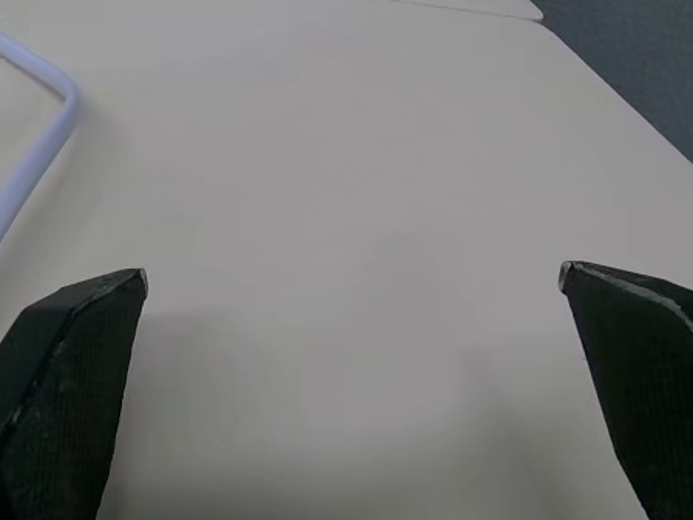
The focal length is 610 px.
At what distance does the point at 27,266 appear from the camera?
0.11 m

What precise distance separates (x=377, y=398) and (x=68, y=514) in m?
0.07

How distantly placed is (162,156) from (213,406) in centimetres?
7.4

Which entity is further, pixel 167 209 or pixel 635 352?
pixel 167 209

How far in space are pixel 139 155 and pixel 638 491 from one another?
126 millimetres

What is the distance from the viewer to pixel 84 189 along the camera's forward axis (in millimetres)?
134

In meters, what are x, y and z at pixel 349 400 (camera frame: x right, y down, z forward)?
(0.000, 0.027, 0.121)

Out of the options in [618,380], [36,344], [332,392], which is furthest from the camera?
[332,392]

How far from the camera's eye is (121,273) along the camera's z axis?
92 millimetres

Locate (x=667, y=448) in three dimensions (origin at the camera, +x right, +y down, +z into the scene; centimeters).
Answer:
(3.9, 2.3, 7.8)

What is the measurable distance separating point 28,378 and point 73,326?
0.01 meters

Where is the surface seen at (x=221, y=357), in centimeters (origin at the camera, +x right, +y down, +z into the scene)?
(-2.4, 1.9, 11.6)

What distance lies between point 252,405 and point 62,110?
87 mm

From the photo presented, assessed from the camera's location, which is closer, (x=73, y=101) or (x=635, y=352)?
(x=635, y=352)

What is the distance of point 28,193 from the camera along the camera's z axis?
12.2 cm

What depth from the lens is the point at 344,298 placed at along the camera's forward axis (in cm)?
14.0

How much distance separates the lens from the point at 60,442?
0.07 m

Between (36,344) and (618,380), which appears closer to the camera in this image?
(36,344)

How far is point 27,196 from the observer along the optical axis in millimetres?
121

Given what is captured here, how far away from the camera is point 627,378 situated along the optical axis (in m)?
0.09

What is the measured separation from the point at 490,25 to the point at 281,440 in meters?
0.27

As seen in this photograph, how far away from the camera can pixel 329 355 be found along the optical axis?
0.418ft

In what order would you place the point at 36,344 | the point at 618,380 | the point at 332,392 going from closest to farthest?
the point at 36,344 < the point at 618,380 < the point at 332,392
